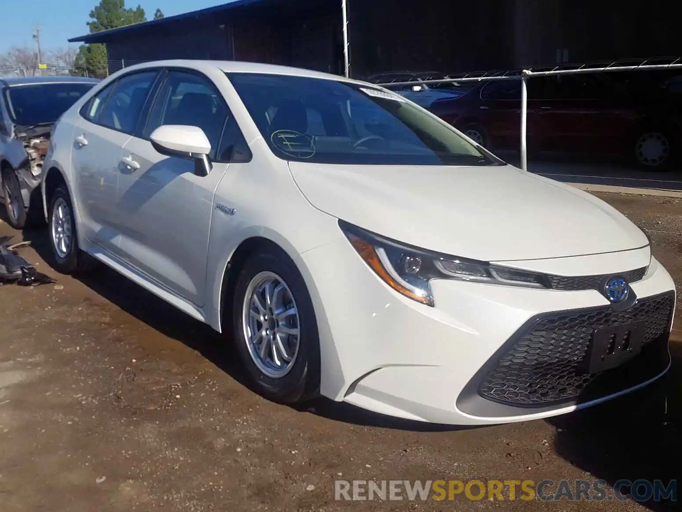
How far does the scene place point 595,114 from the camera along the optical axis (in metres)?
10.8

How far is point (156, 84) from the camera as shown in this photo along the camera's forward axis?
14.0 ft

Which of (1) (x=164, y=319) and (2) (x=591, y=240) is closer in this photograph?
(2) (x=591, y=240)

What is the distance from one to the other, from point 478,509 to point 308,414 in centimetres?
93

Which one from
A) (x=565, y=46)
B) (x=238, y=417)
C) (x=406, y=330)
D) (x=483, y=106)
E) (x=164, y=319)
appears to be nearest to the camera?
(x=406, y=330)

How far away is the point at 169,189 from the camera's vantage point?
371 centimetres

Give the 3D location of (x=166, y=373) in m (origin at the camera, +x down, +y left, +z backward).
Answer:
(0.61, 0.91, -3.60)

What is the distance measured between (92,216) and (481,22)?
635 inches

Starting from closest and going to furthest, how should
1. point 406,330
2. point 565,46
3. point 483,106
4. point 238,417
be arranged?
point 406,330, point 238,417, point 483,106, point 565,46

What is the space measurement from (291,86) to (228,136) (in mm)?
599

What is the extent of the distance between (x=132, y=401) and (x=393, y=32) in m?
16.0

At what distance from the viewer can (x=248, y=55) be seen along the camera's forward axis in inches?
929

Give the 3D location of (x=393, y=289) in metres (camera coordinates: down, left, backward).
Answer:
(0.13, -0.20, -2.62)

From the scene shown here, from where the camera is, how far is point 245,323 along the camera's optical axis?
3332 millimetres

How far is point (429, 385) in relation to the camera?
2628 mm

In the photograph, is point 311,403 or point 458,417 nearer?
point 458,417

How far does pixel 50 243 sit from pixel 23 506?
3666mm

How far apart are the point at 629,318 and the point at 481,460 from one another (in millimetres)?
842

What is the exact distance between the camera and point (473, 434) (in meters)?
3.06

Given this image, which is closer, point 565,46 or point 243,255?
point 243,255

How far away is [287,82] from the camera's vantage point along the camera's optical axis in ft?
13.0

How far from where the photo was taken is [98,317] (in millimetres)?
4406

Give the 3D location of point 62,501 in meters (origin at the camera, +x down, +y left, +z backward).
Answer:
(0.90, 1.02, -2.53)
